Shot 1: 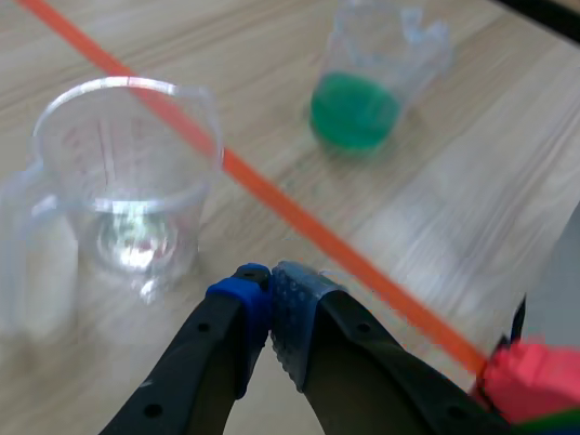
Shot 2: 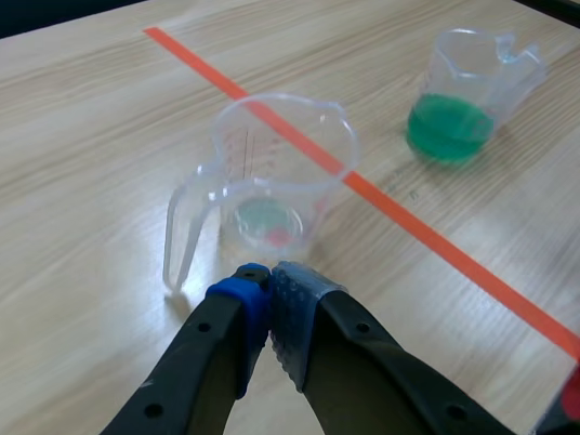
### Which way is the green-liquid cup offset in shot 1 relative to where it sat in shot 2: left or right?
left

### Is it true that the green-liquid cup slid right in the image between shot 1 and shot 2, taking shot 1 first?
yes

